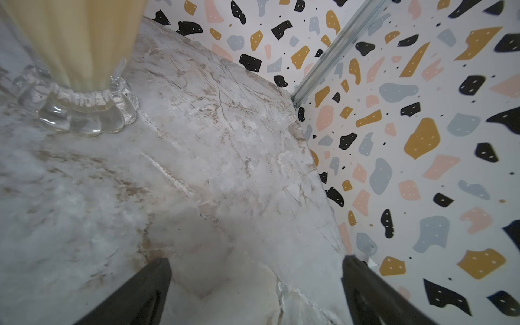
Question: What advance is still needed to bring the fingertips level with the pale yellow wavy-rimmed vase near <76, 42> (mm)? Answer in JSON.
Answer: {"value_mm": 74}

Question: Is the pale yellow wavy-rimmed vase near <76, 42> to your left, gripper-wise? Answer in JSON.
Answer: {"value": true}

